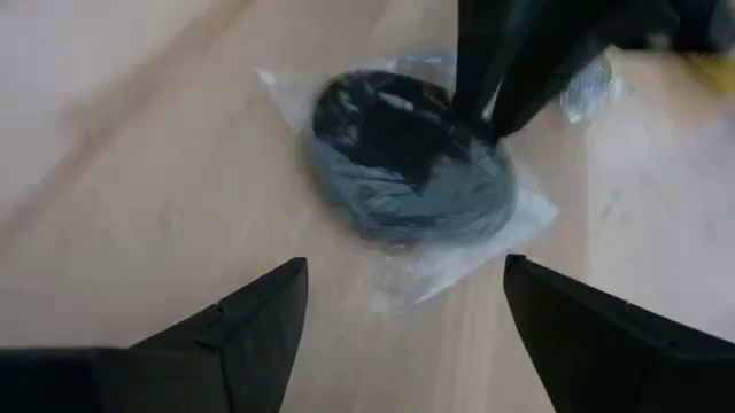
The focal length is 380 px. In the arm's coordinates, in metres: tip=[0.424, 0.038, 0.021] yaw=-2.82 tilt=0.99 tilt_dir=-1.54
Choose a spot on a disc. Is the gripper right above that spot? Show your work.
Disc: at (414, 162)
Spot straight below the gripper: (385, 289)
Gap right in the image ≈ 0.006 m
Gap up in the image ≈ 0.042 m
Image right, in the arm's axes = (cos(yaw), sin(yaw)) = (cos(-2.82), sin(-2.82)) = (-0.949, -0.316)
Image up, in the arm's axes = (-sin(yaw), cos(yaw)) = (0.316, -0.949)
Move = gap right × image right + gap up × image up = 0.006 × (-0.949, -0.316) + 0.042 × (0.316, -0.949) = (0.008, -0.042) m
Goal = tip + move = (0.424, 0.038) + (0.008, -0.042) = (0.432, -0.004) m
Distance to move = √(0.008² + (-0.042)²) = 0.043 m
Lined up (within 0.02 m)? 0.043 ≥ 0.02, so no
